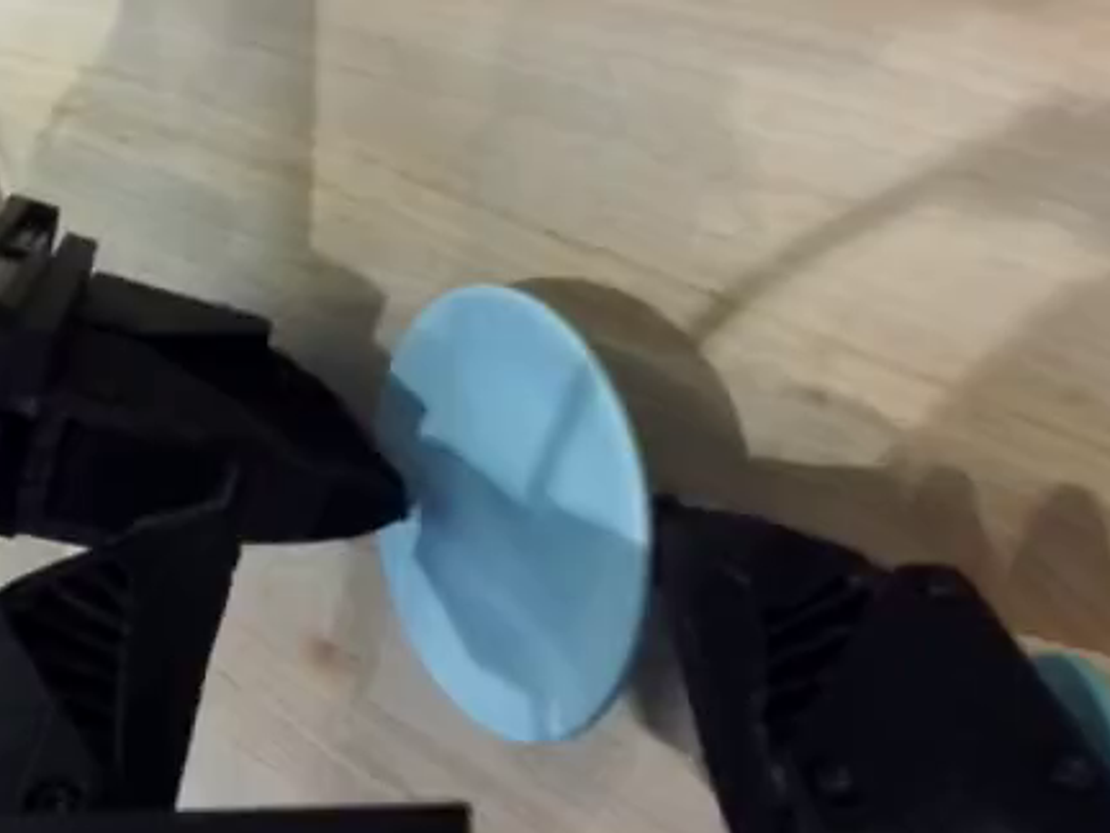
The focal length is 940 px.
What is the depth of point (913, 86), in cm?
20.5
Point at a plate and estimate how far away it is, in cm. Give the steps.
Location: (515, 538)
Edge pixels: (511, 288), (520, 738)
Size in the image = √((520 - 511)² + (738 - 288)²) = 450 px
Physical size ≈ 11.3 cm
Depth = focal length · physical size / size in the image = 940 · 11.3 / 450 = 23.6 cm
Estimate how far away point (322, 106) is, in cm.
28.0
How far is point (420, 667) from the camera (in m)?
0.292
